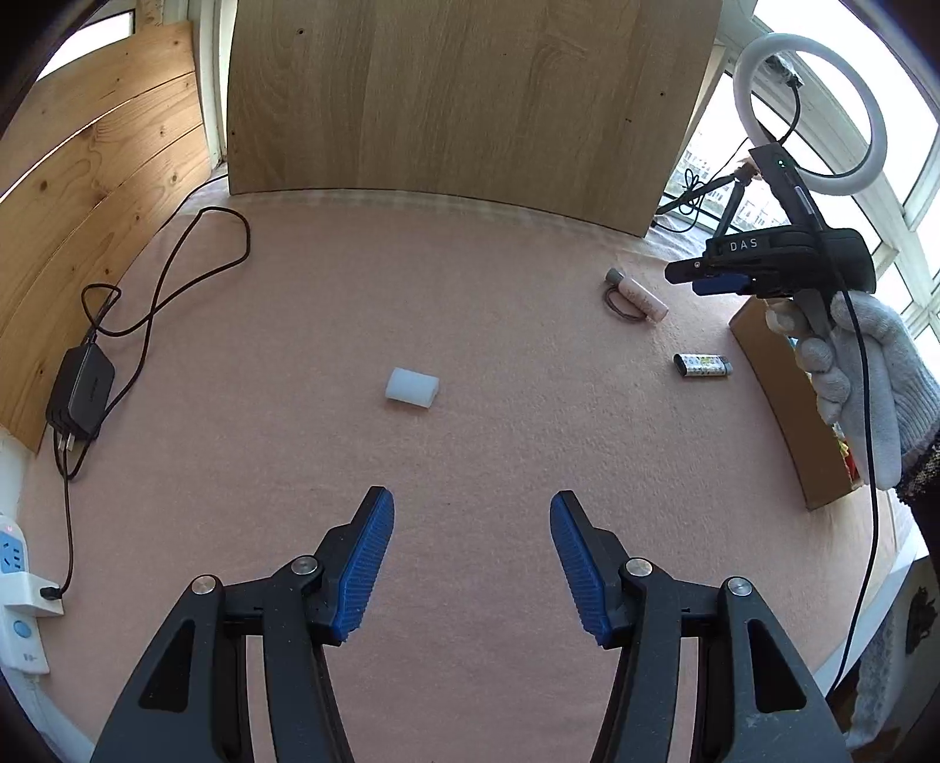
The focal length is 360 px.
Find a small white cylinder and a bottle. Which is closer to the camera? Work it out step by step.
Small white cylinder: pixel (412, 388), depth ~ 21.7 cm
Bottle: pixel (654, 308), depth ~ 30.5 cm
Depths: 21.7 < 30.5
Answer: small white cylinder
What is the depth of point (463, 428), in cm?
22.3
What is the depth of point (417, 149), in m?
0.326
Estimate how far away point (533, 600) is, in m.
0.175
